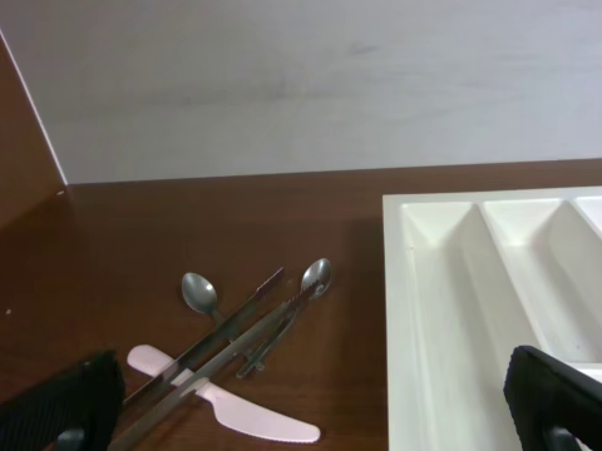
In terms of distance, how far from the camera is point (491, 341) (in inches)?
12.05

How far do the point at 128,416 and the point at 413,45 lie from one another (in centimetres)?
51.2

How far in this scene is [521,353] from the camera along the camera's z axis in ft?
0.288

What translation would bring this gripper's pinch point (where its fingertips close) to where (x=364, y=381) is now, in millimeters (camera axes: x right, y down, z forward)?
(42, 77, 192)

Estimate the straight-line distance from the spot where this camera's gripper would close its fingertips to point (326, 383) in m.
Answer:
0.211

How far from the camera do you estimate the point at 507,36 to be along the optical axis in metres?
0.499

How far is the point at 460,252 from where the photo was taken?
40.1 centimetres

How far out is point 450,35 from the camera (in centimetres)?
51.0

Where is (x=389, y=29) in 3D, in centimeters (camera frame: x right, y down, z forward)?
(11.5, -25.3, 51.9)

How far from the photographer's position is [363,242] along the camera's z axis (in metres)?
0.442

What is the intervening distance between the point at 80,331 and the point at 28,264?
0.179 metres

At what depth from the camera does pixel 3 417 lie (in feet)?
0.212

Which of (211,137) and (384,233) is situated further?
(211,137)

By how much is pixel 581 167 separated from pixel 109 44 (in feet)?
2.226

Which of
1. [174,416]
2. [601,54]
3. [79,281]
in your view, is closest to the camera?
[174,416]

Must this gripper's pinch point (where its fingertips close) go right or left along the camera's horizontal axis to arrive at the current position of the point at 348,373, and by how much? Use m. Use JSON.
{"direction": "right", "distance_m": 0.031}

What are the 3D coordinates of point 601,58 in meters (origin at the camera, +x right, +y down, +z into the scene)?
(0.378, -0.211, 0.491)

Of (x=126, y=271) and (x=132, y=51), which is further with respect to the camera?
(x=132, y=51)

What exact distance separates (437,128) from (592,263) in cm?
30.0

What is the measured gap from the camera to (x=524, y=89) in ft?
1.714

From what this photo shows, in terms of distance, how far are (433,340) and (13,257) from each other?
50.8 centimetres

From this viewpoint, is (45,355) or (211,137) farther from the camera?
(211,137)

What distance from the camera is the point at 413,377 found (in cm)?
23.6

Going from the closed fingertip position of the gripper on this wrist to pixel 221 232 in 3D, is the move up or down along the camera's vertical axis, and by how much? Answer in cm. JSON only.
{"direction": "up", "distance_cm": 2.5}

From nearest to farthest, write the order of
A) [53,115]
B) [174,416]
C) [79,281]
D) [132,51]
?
[174,416] < [79,281] < [132,51] < [53,115]

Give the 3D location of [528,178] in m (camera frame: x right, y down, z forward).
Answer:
(0.299, -0.062, 0.519)

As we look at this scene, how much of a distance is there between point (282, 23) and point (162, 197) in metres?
0.302
